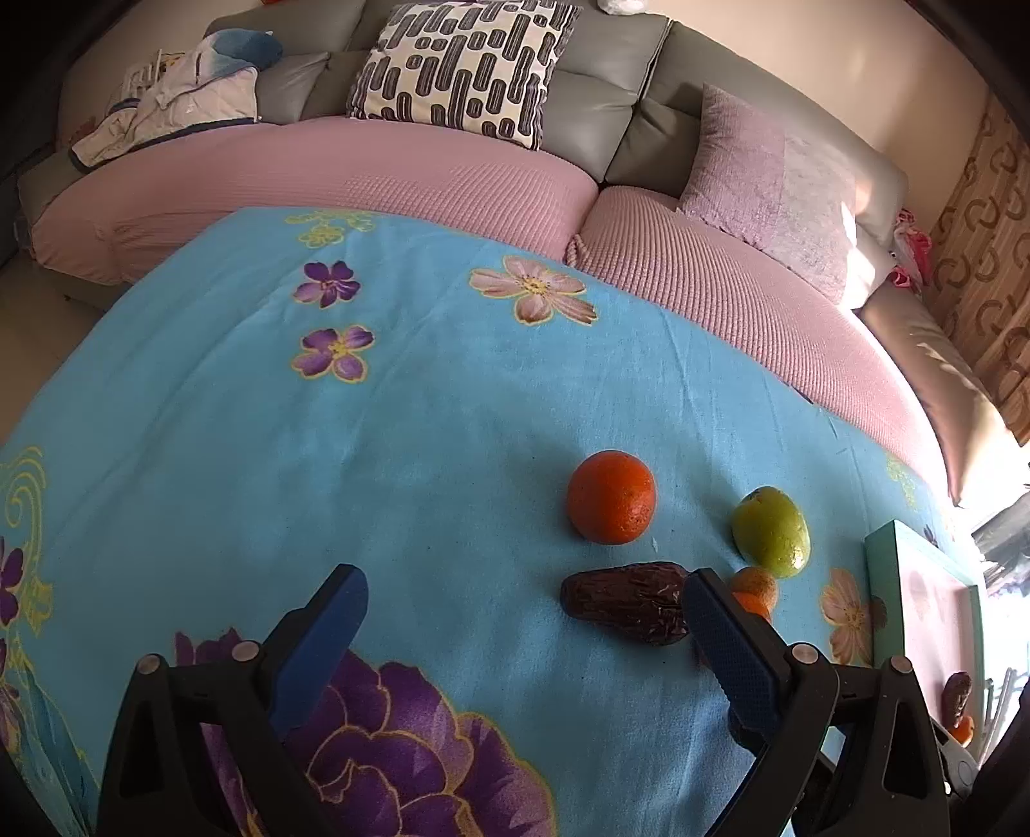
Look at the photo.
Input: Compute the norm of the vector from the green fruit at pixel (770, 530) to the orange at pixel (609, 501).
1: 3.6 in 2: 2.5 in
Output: 1: 3.6 in
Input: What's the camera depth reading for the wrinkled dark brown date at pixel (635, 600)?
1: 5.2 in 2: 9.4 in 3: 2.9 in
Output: 1: 5.2 in
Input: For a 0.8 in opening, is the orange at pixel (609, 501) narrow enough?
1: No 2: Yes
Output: 1: No
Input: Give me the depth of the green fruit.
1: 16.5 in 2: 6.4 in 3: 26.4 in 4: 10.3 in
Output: 2: 6.4 in
